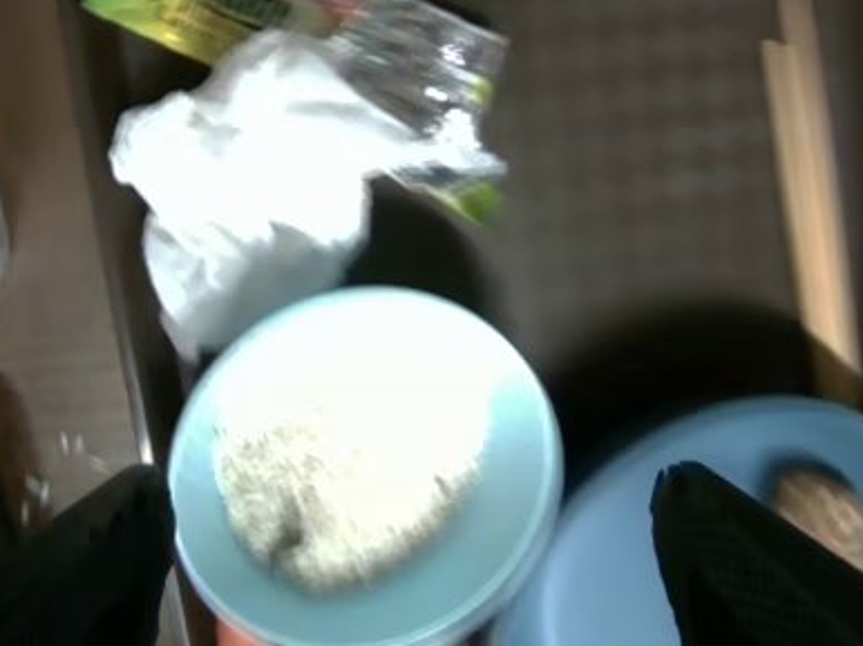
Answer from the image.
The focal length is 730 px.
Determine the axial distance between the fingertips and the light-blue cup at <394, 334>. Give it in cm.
12.4 centimetres

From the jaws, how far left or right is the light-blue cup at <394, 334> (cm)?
left: 0.6 centimetres

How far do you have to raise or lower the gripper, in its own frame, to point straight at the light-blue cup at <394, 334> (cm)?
down: 5.5 centimetres

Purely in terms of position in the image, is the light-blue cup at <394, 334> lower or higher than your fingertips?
higher

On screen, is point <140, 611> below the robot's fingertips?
yes

